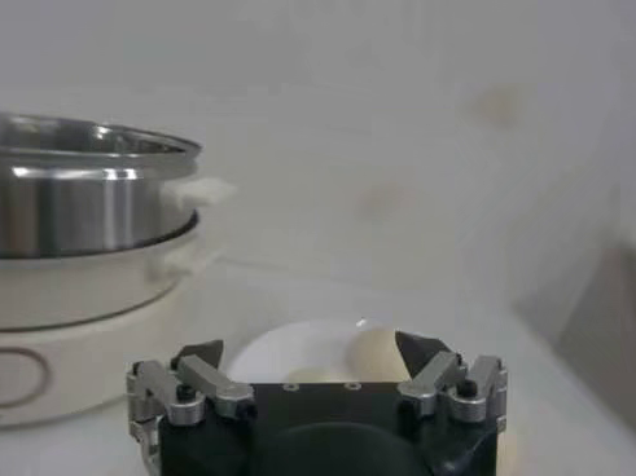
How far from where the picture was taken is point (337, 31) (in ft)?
2.088

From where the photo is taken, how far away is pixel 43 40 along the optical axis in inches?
26.35

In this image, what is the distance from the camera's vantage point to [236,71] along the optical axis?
661mm

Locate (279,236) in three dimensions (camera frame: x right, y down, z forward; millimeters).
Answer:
(-66, -3, 709)

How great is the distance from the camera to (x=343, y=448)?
5.22 inches

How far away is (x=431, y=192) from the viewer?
683 mm

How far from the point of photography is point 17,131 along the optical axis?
0.468m

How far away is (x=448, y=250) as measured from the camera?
27.73 inches

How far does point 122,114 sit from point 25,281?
515mm

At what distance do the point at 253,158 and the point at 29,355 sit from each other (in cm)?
46.8

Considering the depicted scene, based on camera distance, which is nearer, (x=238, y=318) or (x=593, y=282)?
(x=238, y=318)

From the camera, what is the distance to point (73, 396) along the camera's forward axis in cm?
29.6

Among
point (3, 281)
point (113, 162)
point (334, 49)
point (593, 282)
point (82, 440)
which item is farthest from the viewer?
point (593, 282)

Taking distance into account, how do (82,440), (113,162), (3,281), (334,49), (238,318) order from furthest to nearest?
(334,49), (238,318), (82,440), (113,162), (3,281)

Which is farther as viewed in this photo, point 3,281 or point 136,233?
point 136,233

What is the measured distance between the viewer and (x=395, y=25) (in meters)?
0.629

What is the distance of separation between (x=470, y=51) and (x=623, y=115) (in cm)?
24.3

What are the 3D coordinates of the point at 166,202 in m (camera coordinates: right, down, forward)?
(-0.118, -0.028, 0.327)

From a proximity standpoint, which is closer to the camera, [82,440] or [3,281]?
[3,281]

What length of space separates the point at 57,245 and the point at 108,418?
0.169 meters

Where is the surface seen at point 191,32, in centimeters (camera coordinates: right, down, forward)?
(-19.9, -32.1, 66.0)

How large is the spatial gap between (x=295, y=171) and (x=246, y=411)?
558 millimetres

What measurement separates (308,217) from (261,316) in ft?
0.598
